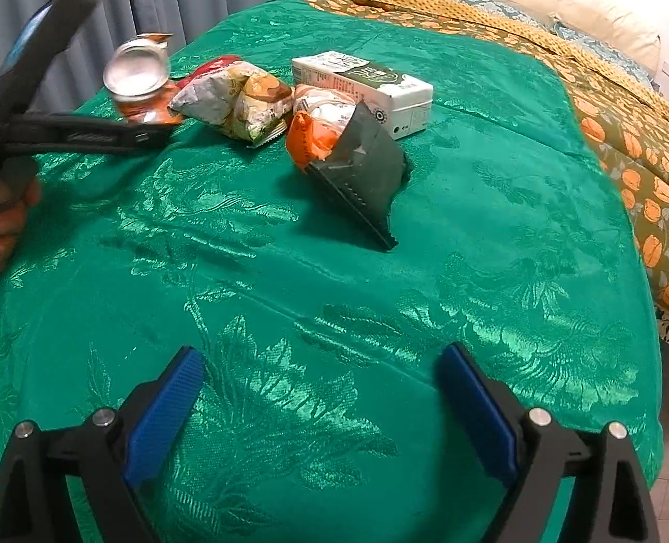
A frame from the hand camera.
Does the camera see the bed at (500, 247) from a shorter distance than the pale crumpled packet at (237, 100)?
yep
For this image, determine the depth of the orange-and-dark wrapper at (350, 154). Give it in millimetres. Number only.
136
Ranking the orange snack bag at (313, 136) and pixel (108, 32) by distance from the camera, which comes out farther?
pixel (108, 32)
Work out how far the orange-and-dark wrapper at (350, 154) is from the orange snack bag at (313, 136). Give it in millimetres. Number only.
25
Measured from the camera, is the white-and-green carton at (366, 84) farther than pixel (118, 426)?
yep
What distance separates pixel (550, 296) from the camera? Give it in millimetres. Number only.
128
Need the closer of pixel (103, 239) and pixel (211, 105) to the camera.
pixel (103, 239)
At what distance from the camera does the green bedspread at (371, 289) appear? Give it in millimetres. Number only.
132
